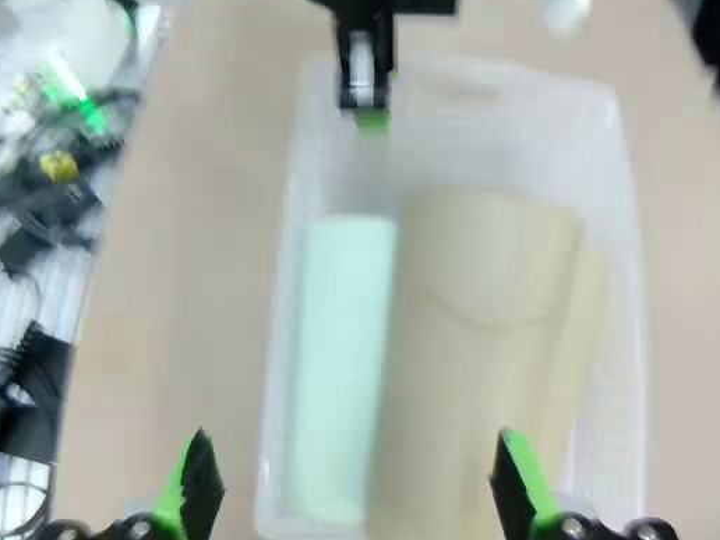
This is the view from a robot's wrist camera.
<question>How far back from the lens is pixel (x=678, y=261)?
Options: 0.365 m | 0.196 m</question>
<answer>0.365 m</answer>
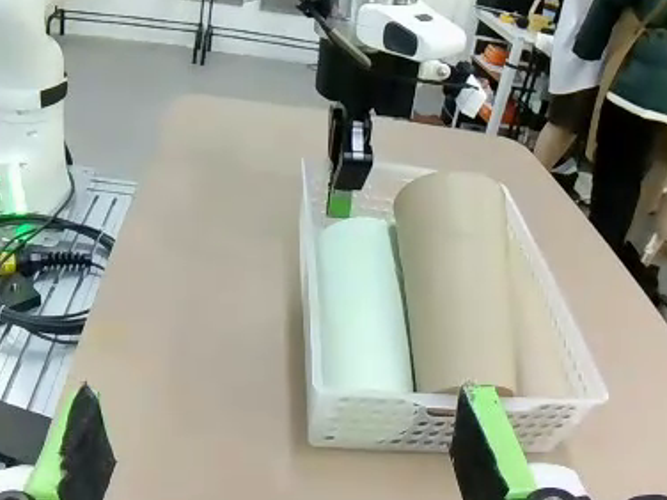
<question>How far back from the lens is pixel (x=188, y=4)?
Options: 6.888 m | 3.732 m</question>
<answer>3.732 m</answer>
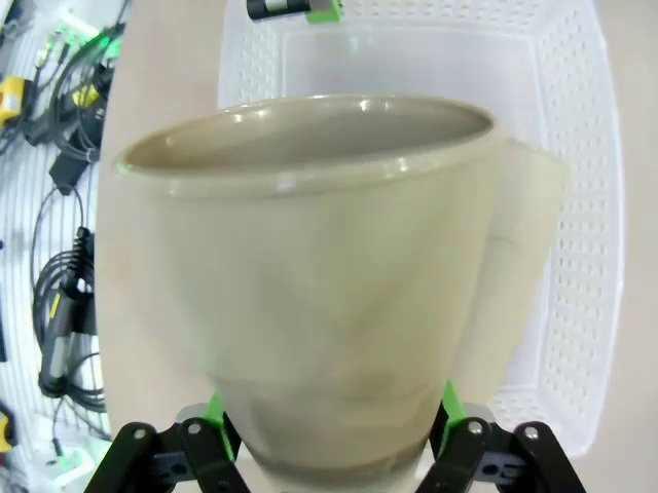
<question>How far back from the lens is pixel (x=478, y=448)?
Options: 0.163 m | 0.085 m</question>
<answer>0.085 m</answer>
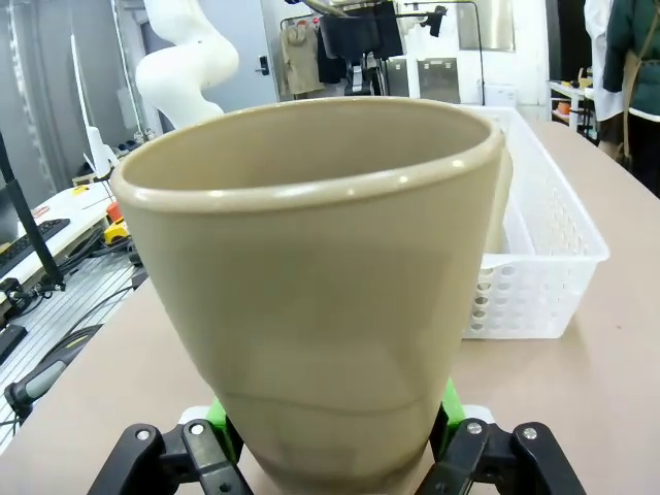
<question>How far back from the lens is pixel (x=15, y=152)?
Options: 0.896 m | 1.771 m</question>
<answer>1.771 m</answer>
